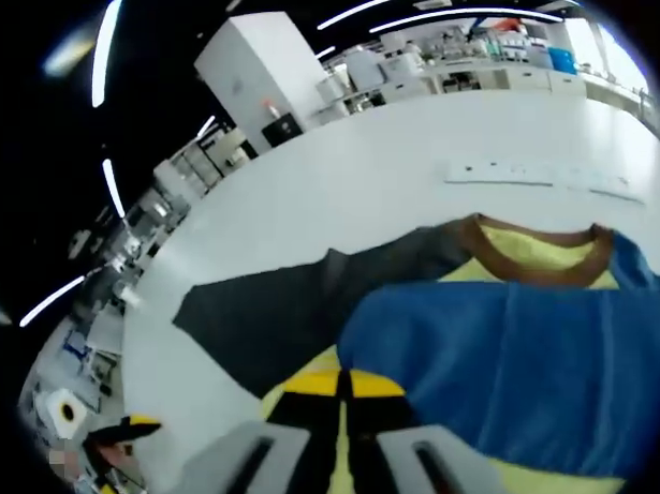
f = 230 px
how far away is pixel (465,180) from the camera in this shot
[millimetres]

213

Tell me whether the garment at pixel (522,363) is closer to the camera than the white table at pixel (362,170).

yes

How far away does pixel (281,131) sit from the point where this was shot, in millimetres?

2240

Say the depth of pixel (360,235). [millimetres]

233

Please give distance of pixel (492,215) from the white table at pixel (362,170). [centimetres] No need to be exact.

22

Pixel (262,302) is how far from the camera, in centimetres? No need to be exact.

23

